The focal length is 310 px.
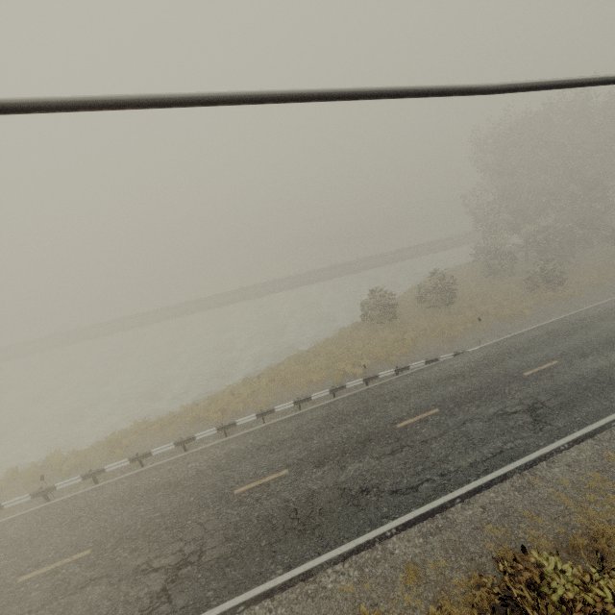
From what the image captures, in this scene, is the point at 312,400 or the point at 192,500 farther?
the point at 312,400

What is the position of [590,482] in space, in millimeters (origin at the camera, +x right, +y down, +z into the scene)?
(9304, 5766, 10109)

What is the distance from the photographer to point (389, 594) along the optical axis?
839cm

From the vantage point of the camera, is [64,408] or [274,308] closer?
[64,408]

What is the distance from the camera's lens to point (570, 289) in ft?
76.7

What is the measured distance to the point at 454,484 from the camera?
10836 millimetres

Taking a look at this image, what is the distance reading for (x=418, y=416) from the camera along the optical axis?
14195mm

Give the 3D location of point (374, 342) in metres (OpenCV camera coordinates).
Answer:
(4.80, 2.52, 22.08)

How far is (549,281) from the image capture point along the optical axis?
2556 centimetres

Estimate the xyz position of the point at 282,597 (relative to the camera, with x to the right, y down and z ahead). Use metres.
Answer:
(-0.73, 8.26, 8.77)

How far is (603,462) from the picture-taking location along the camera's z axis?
10.7m

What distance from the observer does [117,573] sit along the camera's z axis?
1006 centimetres

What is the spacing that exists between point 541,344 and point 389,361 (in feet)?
28.4

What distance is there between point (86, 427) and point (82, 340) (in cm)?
2399

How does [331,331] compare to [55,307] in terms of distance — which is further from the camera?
[55,307]

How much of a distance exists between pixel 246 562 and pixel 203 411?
9567 millimetres

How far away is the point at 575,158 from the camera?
25.8m

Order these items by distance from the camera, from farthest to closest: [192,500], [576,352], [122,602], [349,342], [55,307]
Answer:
[55,307]
[349,342]
[576,352]
[192,500]
[122,602]

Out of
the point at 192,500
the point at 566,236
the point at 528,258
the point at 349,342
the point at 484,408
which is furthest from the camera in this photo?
the point at 528,258

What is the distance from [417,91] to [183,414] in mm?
20110

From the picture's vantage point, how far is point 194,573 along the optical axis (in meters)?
9.65

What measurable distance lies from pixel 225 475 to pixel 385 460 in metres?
6.76
